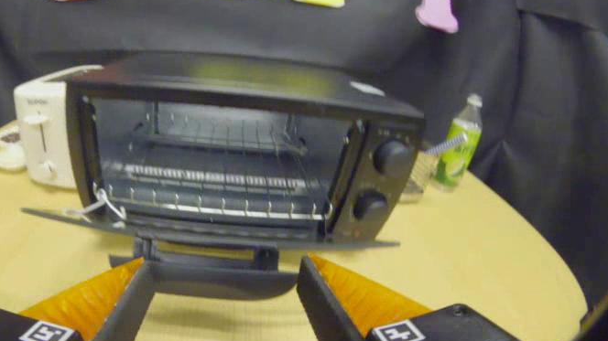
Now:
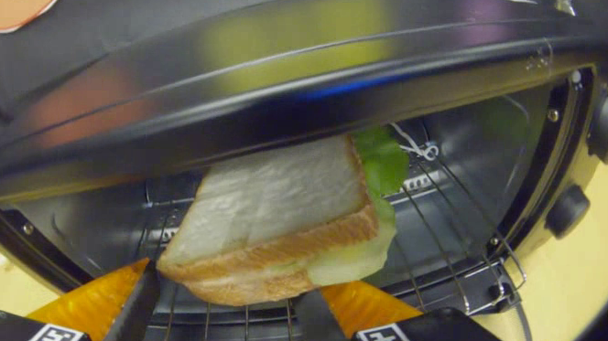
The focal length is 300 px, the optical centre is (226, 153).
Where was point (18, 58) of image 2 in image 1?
[51, 23]
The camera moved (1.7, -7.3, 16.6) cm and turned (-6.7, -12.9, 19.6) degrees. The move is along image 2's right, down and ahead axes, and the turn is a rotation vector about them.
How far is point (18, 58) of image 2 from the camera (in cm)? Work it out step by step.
Same point in image 1: (51, 23)
Lens distortion: too large to triangulate
Estimated depth ~ 48.7 cm
